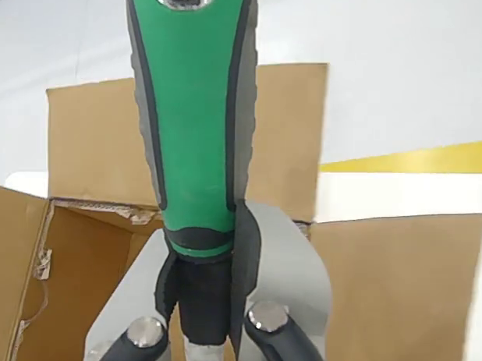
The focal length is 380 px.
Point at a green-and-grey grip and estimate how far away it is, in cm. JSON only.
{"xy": [193, 25], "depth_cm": 7.4}
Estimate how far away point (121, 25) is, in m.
1.664
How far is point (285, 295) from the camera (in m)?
0.087
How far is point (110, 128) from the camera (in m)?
0.377
